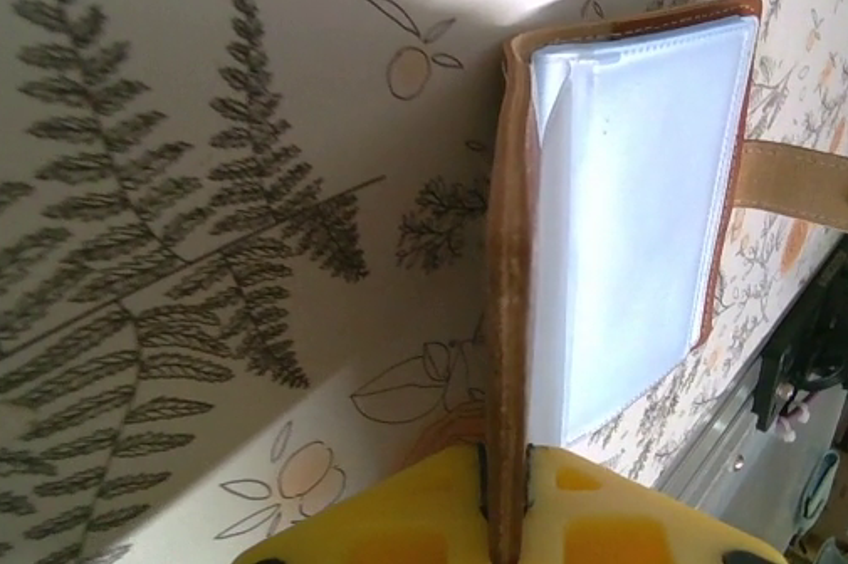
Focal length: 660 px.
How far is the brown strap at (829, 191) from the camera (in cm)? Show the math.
True span ≈ 1.9 cm
Opposite edges: (822, 224), (838, 157)
Apparent span = √((838 - 822)² + (224 - 157)²) = 69 px
Depth = focal length · true span / apparent span = 660 · 1.9 / 69 = 18.2 cm
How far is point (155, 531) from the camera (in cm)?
8.9
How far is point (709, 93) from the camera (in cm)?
14.5
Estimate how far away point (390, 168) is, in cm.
10.2
